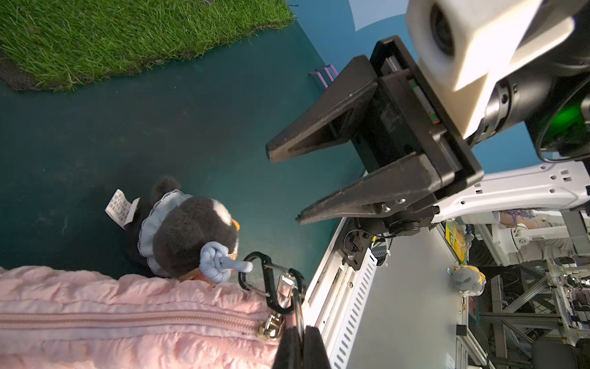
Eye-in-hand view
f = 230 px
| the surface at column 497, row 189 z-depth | 34.1cm. |
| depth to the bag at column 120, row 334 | 13.0cm. |
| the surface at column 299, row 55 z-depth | 51.0cm. |
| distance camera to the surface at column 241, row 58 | 39.9cm. |
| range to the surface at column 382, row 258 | 48.9cm. |
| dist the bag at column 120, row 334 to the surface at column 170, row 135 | 21.4cm. |
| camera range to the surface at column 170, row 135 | 29.1cm. |
